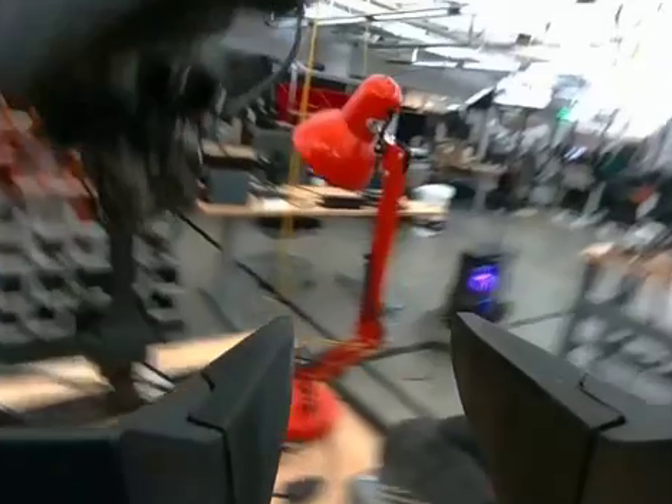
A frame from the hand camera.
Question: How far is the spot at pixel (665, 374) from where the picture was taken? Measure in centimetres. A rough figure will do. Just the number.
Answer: 250

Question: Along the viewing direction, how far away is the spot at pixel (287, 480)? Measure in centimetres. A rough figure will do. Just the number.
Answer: 66

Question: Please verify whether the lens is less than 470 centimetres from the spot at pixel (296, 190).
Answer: Yes.

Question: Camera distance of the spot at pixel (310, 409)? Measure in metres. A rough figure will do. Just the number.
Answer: 0.78

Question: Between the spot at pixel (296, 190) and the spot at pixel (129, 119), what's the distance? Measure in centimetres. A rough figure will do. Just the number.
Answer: 290

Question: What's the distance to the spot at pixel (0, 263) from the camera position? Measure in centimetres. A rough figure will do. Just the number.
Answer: 200

